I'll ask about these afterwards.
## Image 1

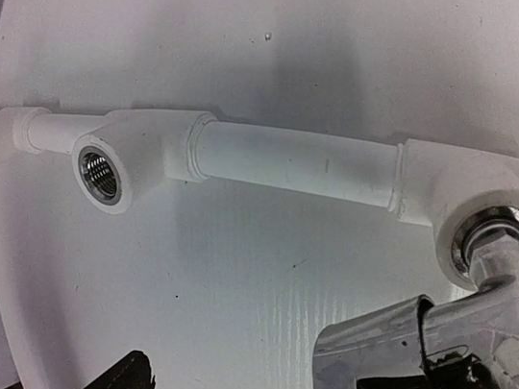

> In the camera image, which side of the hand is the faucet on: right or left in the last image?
right
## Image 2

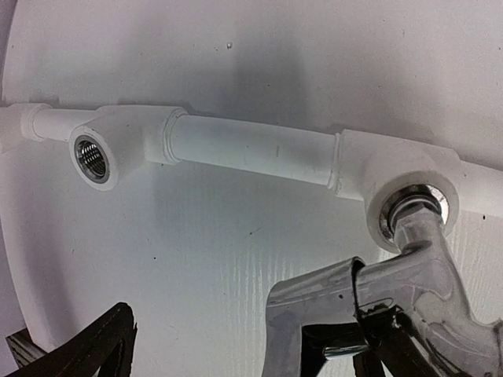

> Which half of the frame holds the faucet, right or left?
right
